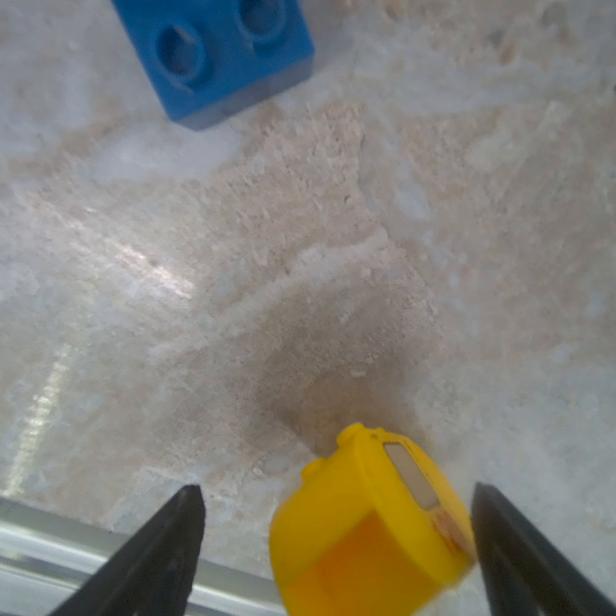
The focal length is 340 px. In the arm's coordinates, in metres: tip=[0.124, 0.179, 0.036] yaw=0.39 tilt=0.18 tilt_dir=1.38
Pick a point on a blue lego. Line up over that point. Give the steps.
Blue lego: pixel (222, 52)
Where the gripper would land: (334, 505)
Offset right in the picture ≈ -0.021 m
Offset up in the picture ≈ 0.099 m
Picture right, in the arm's axes = (cos(yaw), sin(yaw)) = (cos(0.39), sin(0.39)) = (0.925, 0.380)
Picture up, in the arm's axes = (-sin(yaw), cos(yaw)) = (-0.380, 0.925)
Move = offset right · picture right + offset up · picture up = -0.021 · (0.925, 0.380) + 0.099 · (-0.380, 0.925) = (-0.057, 0.084) m
Goal = tip + move = (0.124, 0.179) + (-0.057, 0.084) = (0.067, 0.263) m
Distance to move = √((-0.057)² + 0.084²) = 0.102 m
Already lined up (within 0.02 m)? 0.102 ≥ 0.02, so no
